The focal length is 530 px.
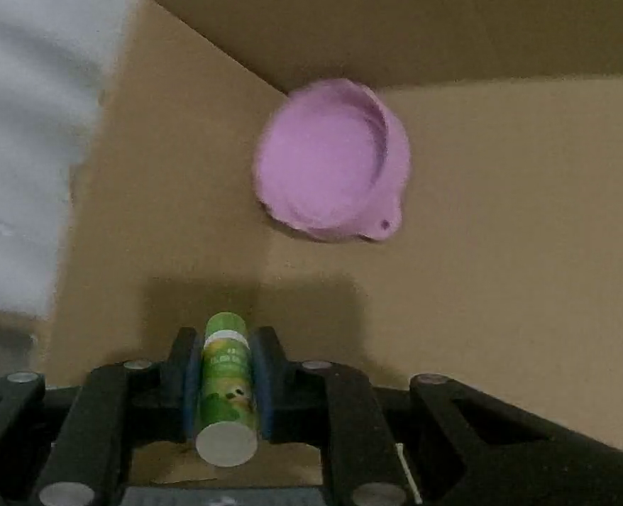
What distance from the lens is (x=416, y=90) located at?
0.23 meters

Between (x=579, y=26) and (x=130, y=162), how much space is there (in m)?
0.17

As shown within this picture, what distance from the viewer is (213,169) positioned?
0.23 meters

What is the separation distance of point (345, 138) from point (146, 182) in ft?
0.29

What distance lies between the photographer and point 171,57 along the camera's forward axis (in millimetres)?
202

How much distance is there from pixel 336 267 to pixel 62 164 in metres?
1.03

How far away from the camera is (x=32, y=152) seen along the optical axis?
1004 mm

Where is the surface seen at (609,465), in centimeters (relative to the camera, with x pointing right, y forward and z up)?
(4.4, 6.2, -3.0)

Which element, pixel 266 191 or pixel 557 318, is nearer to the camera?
pixel 557 318

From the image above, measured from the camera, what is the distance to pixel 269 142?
0.24 metres

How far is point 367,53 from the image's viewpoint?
0.20 meters

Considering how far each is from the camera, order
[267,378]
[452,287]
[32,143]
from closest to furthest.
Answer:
[267,378] < [452,287] < [32,143]

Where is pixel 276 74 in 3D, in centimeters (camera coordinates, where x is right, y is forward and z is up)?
(-1.5, 23.5, 8.3)

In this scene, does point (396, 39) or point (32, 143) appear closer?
point (396, 39)

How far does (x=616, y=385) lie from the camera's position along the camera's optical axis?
0.548ft

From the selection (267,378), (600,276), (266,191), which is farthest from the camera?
(266,191)

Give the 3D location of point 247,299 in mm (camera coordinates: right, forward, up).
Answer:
(-31, 257, -23)

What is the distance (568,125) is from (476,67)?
45 mm

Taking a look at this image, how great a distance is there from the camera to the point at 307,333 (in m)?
0.24

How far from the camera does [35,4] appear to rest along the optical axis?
0.92m

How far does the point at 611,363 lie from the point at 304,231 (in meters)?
0.14

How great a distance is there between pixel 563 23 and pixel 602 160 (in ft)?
0.19

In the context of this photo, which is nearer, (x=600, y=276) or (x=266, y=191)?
(x=600, y=276)
